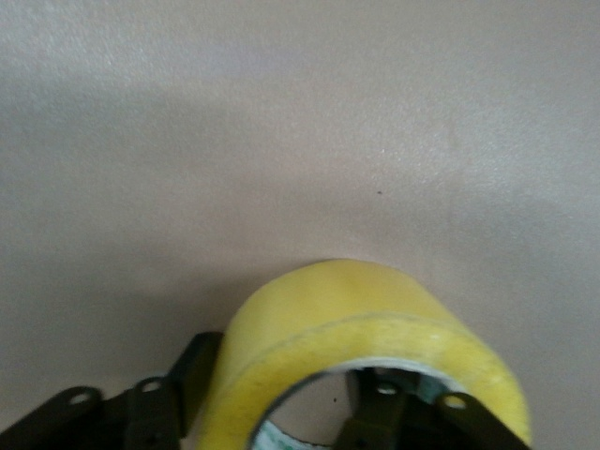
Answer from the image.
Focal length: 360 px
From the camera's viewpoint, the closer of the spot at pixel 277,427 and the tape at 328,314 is the tape at 328,314.
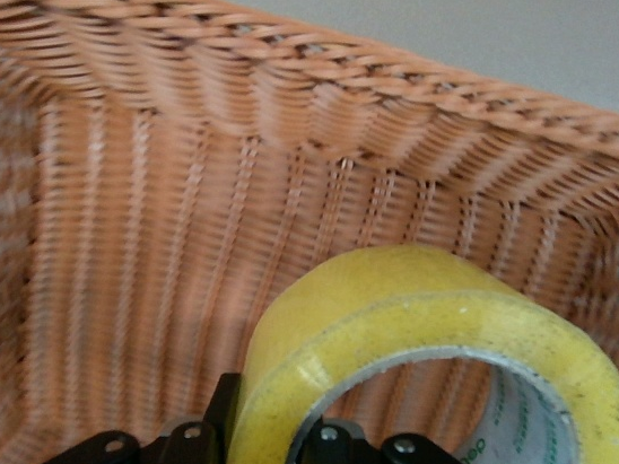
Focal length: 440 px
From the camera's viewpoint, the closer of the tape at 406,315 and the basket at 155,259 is the tape.
